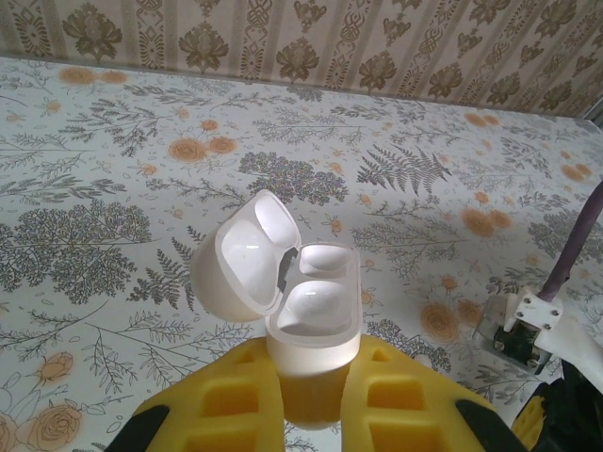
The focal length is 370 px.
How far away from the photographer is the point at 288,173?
43.6 cm

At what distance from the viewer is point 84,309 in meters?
0.282

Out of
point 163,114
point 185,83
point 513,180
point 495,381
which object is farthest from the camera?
point 513,180

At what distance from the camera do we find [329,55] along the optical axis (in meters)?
0.578

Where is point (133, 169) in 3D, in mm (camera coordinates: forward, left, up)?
(381, 179, 59)

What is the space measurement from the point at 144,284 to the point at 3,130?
9.32 inches

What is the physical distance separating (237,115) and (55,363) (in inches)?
13.58

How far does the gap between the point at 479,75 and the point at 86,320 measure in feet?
2.358

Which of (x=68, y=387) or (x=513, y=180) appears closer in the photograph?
(x=68, y=387)

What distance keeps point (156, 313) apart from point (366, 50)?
506 mm

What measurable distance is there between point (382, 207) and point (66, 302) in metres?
0.330

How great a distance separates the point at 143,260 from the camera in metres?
0.321

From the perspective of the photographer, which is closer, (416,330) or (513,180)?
(416,330)

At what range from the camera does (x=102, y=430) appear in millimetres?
238

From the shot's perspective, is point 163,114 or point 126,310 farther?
point 163,114

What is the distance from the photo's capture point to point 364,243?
1.303ft

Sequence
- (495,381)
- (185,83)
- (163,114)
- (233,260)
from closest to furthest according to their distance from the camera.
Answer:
(233,260)
(495,381)
(163,114)
(185,83)

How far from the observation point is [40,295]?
28.1 centimetres

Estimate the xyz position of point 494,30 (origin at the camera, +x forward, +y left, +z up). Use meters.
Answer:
(0.605, -0.316, 0.327)

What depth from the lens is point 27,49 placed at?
48.1cm

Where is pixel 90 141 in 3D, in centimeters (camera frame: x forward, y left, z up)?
(39.1, 23.0, 9.1)

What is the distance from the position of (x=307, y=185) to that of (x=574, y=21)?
1.919 ft

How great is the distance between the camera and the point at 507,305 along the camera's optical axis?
0.219m
